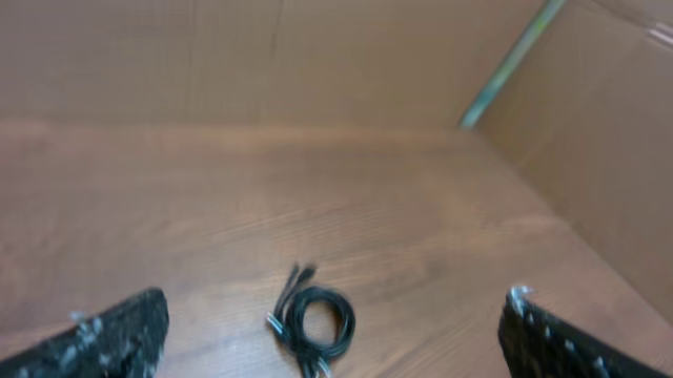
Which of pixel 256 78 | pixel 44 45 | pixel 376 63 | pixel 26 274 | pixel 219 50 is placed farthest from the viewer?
pixel 376 63

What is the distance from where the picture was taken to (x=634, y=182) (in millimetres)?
791

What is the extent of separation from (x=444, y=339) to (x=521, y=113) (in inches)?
29.64

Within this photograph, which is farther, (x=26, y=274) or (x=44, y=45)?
(x=44, y=45)

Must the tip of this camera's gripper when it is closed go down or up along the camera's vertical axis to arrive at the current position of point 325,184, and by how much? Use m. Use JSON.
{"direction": "up", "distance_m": 0.046}

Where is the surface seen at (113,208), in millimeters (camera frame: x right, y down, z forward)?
(-341, 28, 515)

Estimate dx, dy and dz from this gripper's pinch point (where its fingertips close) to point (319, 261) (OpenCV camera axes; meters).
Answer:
(-0.030, 0.086, 0.475)

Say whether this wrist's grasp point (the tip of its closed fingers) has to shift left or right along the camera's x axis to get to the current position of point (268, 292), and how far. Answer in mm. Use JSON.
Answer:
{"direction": "left", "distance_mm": 101}

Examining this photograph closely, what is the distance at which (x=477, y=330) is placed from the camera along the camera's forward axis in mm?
578

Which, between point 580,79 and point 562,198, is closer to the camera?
point 580,79

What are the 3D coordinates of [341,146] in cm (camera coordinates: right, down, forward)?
(0.8, -10.7, 84.5)

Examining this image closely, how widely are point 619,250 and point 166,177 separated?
102.9cm

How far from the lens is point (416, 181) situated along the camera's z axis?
2.775 ft

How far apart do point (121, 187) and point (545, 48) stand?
1.068 m

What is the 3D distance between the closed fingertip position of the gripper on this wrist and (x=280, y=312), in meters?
0.420

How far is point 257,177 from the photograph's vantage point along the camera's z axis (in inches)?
26.20

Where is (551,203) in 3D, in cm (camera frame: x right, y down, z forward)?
(60.0, 3.7, 95.2)

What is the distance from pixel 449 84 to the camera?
945mm

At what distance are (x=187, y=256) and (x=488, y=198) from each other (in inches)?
28.98

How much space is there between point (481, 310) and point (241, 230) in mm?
446

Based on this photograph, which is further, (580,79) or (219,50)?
(580,79)

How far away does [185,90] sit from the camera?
63.8 centimetres

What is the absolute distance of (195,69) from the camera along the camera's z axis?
61.8cm

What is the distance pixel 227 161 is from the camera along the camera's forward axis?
2.208 feet

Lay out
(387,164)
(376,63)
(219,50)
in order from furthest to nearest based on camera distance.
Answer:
1. (387,164)
2. (376,63)
3. (219,50)

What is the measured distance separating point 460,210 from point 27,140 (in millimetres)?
853

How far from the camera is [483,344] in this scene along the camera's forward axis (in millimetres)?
559
